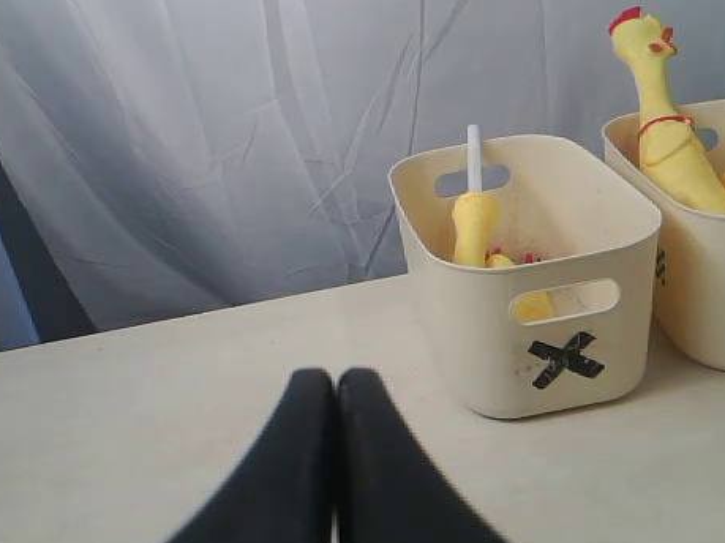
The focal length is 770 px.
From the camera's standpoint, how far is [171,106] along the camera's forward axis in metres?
0.89

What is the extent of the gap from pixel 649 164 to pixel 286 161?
41.6cm

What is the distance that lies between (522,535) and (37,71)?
72.8 centimetres

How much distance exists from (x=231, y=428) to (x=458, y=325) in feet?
0.70

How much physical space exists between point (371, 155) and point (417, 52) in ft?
0.43

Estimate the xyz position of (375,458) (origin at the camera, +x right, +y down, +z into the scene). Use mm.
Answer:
(1, 21, 90)

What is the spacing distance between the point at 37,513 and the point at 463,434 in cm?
32.9

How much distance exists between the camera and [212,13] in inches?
32.68

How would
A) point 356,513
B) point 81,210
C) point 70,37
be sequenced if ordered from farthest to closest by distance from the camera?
point 81,210
point 70,37
point 356,513

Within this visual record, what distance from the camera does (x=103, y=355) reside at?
2.551 feet

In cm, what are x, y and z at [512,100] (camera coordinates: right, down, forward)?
(17.8, -20.4, 92.2)

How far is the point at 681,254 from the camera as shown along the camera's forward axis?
610 millimetres

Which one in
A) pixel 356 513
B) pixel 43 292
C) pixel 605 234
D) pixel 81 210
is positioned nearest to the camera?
pixel 356 513

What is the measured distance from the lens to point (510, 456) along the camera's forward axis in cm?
59.0

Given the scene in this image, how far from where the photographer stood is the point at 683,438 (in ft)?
1.93

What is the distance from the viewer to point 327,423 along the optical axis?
99 mm

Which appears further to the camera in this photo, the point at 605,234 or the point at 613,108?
the point at 613,108

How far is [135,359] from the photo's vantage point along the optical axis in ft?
2.51

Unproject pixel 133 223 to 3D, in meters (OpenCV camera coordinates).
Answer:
(-0.305, -0.064, 1.022)

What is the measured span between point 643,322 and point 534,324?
0.297 feet

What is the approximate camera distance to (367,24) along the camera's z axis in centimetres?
84.8

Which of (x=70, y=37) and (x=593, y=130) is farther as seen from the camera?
(x=593, y=130)

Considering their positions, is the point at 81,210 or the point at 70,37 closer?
the point at 70,37
